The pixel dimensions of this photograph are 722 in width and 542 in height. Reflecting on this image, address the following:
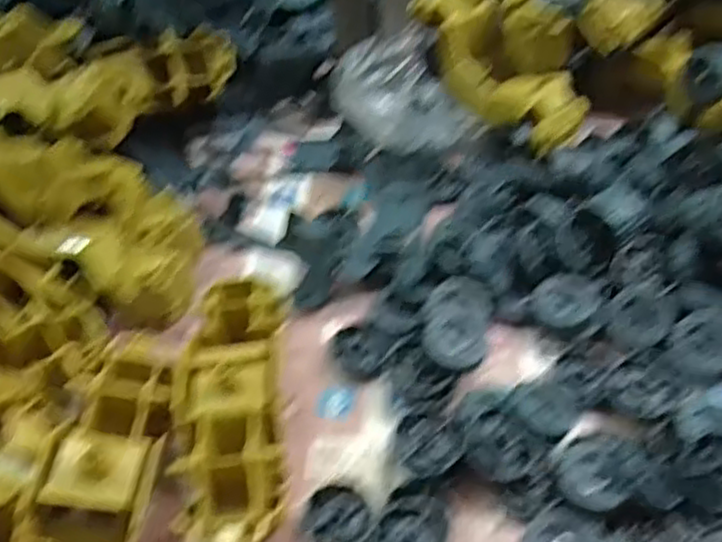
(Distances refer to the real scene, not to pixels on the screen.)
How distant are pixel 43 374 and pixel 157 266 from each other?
0.10 metres

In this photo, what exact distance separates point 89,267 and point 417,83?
0.29 metres

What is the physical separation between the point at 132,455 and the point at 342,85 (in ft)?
0.99

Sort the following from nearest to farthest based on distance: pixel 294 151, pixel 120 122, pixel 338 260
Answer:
pixel 338 260 < pixel 120 122 < pixel 294 151

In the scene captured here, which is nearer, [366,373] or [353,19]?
[366,373]

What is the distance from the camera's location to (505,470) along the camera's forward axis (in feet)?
1.30

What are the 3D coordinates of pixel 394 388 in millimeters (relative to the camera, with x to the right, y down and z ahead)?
(20, 72, 452)

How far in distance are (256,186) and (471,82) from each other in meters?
0.20

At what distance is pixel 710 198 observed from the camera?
46.6cm

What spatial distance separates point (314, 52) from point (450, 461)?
1.235 feet

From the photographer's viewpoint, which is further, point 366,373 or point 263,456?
point 366,373

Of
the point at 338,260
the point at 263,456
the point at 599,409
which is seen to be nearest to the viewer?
the point at 263,456

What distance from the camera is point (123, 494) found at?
38.4 centimetres

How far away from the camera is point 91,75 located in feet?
1.73

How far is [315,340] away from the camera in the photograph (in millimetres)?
490

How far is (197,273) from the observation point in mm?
544

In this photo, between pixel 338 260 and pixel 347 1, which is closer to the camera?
pixel 338 260

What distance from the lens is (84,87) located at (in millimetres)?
528

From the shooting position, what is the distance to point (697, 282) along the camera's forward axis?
1.546 feet

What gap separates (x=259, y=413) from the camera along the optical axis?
1.325 ft

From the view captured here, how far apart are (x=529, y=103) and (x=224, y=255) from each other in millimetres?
257

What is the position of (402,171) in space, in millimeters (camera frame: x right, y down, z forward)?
(32, -76, 563)

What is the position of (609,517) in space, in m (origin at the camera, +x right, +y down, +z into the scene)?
(0.129, 0.128, 0.382)
